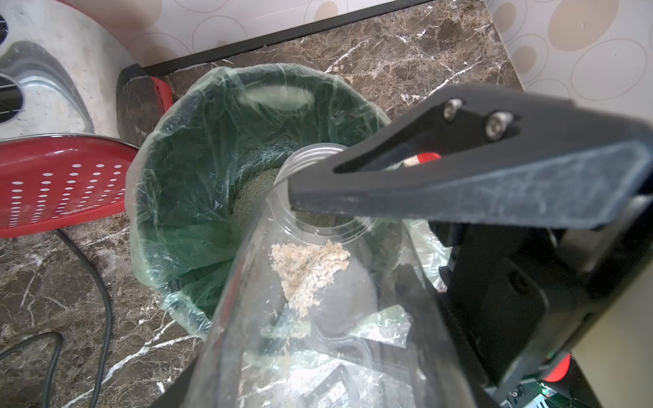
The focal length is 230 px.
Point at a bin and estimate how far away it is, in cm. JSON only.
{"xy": [183, 197], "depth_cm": 19.3}
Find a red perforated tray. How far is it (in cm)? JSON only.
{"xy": [60, 187], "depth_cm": 24.0}
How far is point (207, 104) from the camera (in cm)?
17.1
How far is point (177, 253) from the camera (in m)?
0.161
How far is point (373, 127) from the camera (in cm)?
19.0
